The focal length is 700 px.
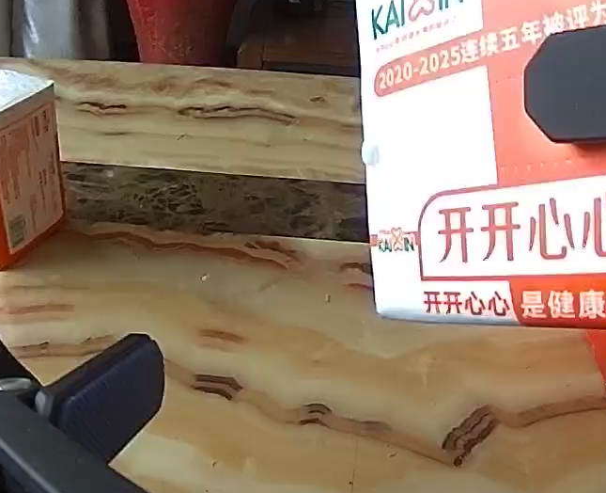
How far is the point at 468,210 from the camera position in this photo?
0.453 ft

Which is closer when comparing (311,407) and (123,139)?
(311,407)

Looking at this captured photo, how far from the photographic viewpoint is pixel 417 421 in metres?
0.440

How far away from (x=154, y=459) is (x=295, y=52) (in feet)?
3.732

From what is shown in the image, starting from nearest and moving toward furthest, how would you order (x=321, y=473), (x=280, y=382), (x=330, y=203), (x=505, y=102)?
(x=505, y=102) → (x=321, y=473) → (x=280, y=382) → (x=330, y=203)

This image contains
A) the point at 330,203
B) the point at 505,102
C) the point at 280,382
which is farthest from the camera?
the point at 330,203

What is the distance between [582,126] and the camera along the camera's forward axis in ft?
0.349

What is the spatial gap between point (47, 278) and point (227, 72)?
46.7 centimetres

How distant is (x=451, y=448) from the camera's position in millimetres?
422

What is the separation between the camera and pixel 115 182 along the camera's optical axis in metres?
0.663

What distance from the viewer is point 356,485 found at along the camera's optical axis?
39.7 cm

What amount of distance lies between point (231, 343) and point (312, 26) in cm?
117.3

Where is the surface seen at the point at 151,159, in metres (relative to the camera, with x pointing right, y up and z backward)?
(-0.158, 0.087, -0.709)

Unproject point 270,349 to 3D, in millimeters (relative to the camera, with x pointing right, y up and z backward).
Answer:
(-24, -73, -492)

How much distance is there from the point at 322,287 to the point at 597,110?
17.89 inches

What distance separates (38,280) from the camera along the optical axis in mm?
534

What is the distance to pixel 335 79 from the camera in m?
0.919

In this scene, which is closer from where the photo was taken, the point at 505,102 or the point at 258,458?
the point at 505,102

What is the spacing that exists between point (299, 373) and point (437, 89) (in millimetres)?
352

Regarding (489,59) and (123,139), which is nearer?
(489,59)

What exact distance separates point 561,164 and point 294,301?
42.7cm

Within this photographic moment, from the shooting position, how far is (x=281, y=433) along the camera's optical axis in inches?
16.89

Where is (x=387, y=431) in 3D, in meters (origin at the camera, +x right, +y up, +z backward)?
(0.052, -0.118, -0.432)
